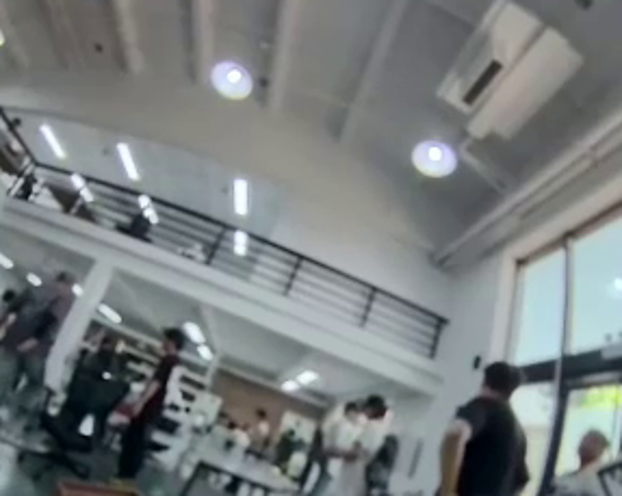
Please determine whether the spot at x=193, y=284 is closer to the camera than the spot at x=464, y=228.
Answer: yes
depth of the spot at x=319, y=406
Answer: roughly 19.5 feet
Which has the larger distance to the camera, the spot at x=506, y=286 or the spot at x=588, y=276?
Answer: the spot at x=506, y=286
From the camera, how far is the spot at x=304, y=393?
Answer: roughly 20.2 feet
